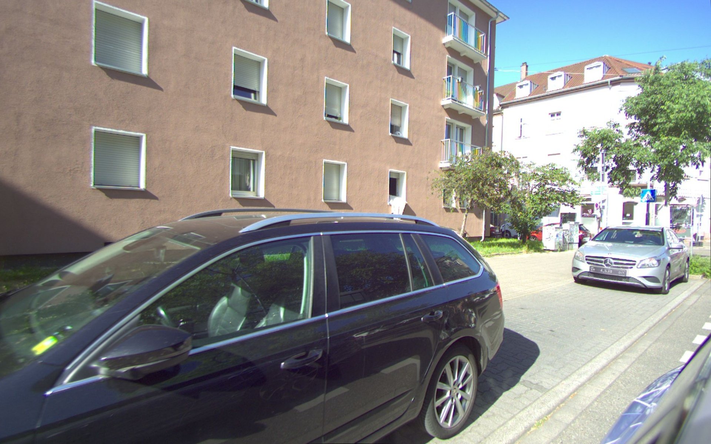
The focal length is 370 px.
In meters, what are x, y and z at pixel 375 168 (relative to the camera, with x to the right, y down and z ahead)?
(0.96, -1.84, 14.34)

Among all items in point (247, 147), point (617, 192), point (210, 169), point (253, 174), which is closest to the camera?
point (210, 169)

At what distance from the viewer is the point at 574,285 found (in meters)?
8.24

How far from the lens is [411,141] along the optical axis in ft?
51.5

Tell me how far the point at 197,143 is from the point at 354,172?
18.6 ft

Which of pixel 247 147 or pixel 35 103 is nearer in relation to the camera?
pixel 35 103

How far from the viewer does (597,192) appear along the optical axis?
2797cm

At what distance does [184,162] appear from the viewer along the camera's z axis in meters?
9.78

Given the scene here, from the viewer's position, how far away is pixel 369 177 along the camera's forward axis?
14138 millimetres

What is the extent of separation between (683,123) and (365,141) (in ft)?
32.4

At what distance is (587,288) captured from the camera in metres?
7.85

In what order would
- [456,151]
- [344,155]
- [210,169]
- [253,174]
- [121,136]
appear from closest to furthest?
[121,136] < [210,169] < [253,174] < [344,155] < [456,151]

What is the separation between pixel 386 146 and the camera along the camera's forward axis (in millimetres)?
14709

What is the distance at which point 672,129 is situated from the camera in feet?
36.8

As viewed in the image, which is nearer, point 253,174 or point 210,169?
point 210,169

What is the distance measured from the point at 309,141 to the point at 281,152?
3.77ft

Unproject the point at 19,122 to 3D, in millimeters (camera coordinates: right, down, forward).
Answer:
(-6864, -1902, 7606)

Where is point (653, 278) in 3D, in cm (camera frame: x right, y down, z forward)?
(623, 121, 758)

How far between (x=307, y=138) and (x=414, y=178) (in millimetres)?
5660

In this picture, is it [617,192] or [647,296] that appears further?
[617,192]

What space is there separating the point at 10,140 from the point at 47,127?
2.22ft

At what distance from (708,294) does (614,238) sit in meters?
1.96

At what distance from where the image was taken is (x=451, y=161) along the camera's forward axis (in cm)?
1829
